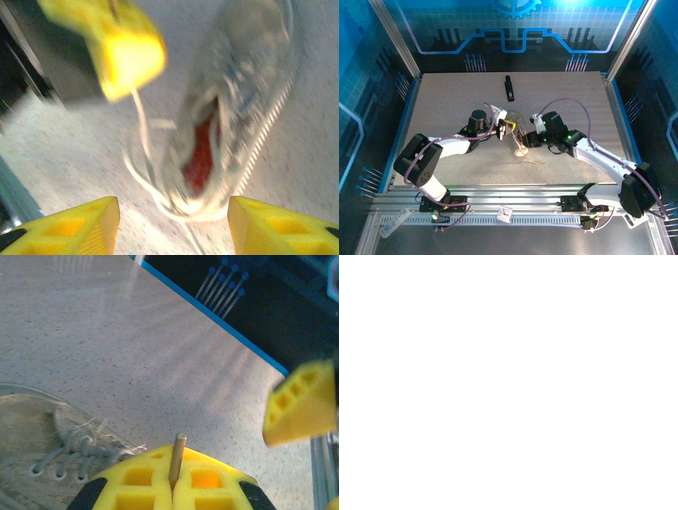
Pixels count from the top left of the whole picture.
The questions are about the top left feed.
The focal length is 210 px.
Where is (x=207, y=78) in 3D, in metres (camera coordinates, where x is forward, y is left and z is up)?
(0.198, -0.036, 0.049)

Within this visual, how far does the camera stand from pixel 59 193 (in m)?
0.302

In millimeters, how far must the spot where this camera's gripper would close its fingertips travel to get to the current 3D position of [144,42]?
80

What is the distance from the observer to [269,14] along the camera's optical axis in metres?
0.195

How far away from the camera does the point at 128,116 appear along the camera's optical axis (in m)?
0.288

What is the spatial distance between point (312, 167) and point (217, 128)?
0.104 meters

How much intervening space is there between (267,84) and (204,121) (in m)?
0.066

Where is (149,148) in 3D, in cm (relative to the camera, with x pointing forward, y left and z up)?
(26.2, 2.7, -2.3)

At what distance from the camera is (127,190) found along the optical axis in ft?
0.849

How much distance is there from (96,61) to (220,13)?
0.170 metres

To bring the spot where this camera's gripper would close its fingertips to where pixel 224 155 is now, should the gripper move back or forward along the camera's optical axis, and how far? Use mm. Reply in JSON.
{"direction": "forward", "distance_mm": 64}

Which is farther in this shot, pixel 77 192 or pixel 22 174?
pixel 22 174

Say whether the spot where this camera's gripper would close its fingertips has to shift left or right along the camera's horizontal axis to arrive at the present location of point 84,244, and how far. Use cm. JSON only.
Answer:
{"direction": "left", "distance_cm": 2.7}

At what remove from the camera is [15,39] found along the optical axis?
0.329ft

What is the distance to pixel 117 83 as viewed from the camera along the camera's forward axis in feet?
0.354

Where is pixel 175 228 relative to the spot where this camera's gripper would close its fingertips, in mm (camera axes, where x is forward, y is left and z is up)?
(131, -4, -73)

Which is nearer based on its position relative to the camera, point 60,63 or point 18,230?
point 18,230

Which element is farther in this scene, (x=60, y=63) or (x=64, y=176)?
(x=64, y=176)

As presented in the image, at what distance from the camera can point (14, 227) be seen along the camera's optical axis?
322 millimetres

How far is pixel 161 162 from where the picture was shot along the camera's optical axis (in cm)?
25.0

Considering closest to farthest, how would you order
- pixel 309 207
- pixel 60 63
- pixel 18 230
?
1. pixel 18 230
2. pixel 60 63
3. pixel 309 207

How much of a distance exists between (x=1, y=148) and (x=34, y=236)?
427mm

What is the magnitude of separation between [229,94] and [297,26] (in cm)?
14.4

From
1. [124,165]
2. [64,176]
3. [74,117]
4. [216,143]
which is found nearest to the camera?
[216,143]

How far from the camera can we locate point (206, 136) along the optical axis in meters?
0.167

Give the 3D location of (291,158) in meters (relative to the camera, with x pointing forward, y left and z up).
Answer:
(0.198, -0.117, -0.027)

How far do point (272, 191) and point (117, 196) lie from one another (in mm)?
179
